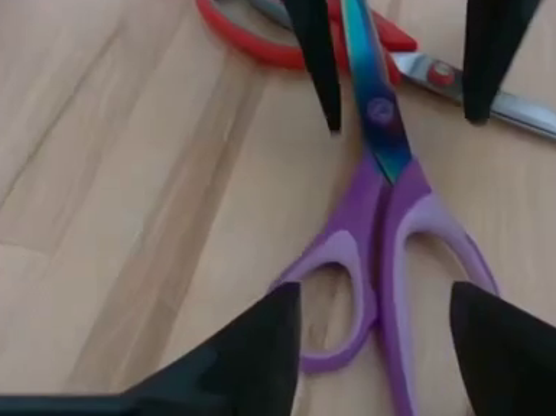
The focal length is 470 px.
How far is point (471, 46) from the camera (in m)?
0.17
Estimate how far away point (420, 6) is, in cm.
22.6
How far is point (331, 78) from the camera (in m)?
0.15
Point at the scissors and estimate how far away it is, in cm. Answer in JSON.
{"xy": [390, 208], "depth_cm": 15.9}
